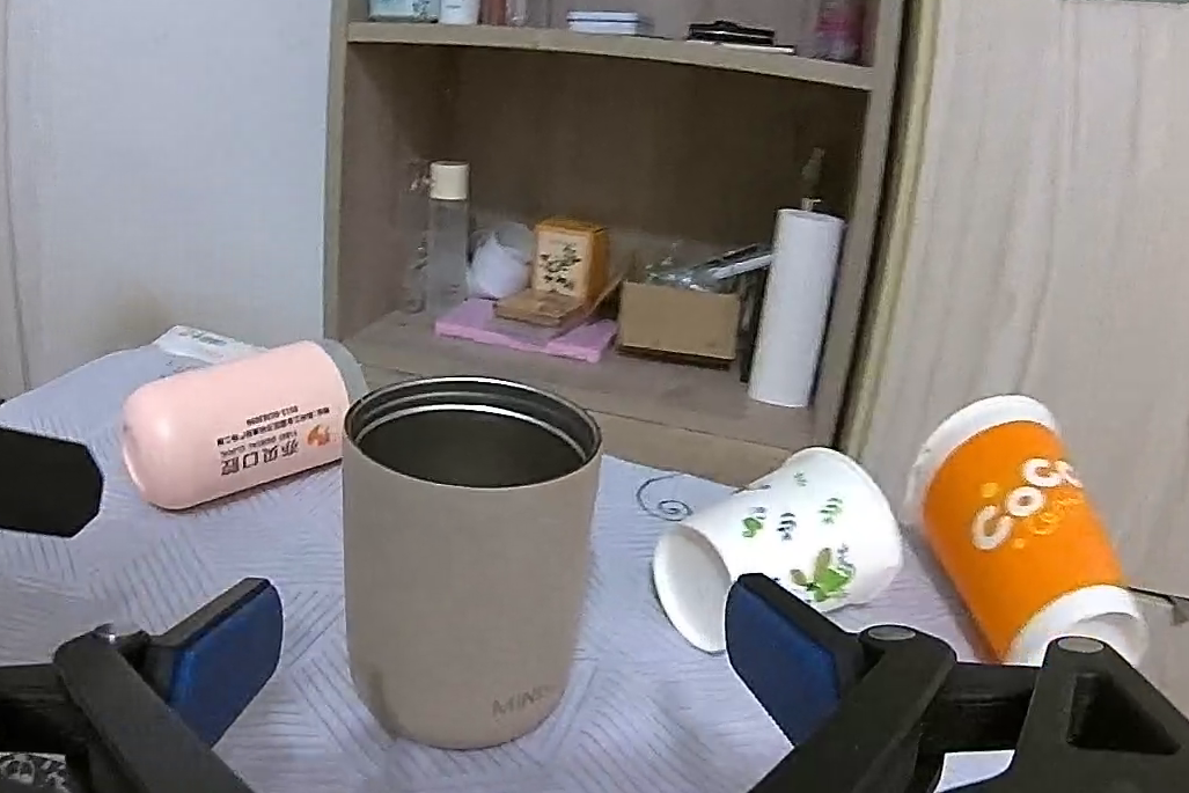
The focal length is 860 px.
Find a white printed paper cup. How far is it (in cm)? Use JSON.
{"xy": [778, 544], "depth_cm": 30.2}
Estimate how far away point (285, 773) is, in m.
0.245
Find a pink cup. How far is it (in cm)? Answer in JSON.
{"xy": [240, 440], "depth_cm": 37.2}
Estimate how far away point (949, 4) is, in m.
0.500
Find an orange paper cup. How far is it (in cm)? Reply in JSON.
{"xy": [1021, 527], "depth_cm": 30.2}
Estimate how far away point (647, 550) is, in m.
0.380
